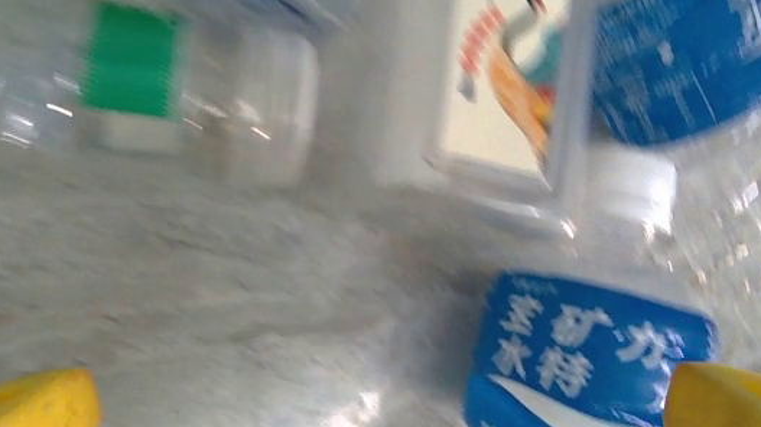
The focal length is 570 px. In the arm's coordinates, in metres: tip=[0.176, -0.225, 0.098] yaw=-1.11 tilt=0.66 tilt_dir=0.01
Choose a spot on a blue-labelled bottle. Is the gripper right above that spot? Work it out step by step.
Blue-labelled bottle: pixel (581, 380)
Where the gripper would land: (292, 338)
Gap right in the picture ≈ 0.061 m
Gap up in the picture ≈ -0.006 m
Picture right, in the arm's axes = (cos(yaw), sin(yaw)) = (cos(-1.11), sin(-1.11)) = (0.445, -0.896)
Picture up, in the arm's axes = (-sin(yaw), cos(yaw)) = (0.896, 0.445)
Move = gap right × picture right + gap up × picture up = 0.061 × (0.445, -0.896) + (-0.006) × (0.896, 0.445) = (0.022, -0.057) m
Target = tip + move = (0.176, -0.225) + (0.022, -0.057) = (0.198, -0.282) m
Distance to move = √(0.022² + (-0.057)²) = 0.061 m
Lined up (within 0.02 m)? 0.061 ≥ 0.02, so no
